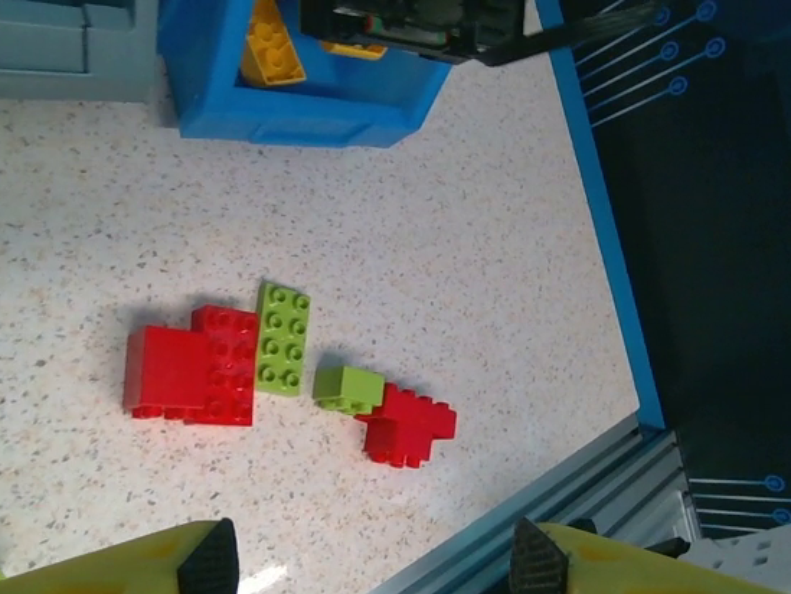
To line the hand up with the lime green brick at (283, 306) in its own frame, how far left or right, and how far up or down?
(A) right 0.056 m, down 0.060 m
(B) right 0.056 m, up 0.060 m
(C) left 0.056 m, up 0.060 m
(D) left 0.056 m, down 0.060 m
D
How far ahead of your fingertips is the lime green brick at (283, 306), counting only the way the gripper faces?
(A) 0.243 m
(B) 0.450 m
A
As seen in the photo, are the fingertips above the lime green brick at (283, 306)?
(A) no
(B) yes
A
